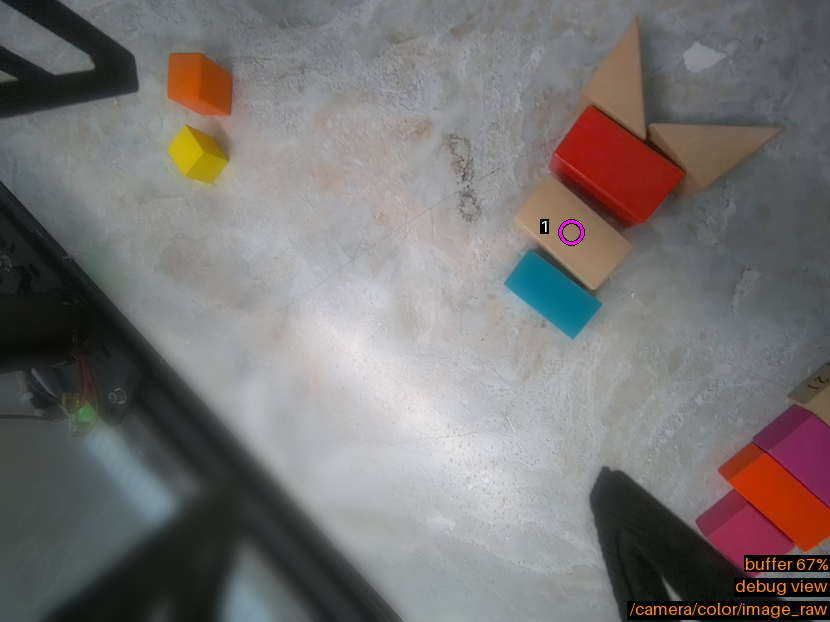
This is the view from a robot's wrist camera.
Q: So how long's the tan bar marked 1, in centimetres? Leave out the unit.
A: 5.9
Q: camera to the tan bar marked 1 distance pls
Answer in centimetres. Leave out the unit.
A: 19.9
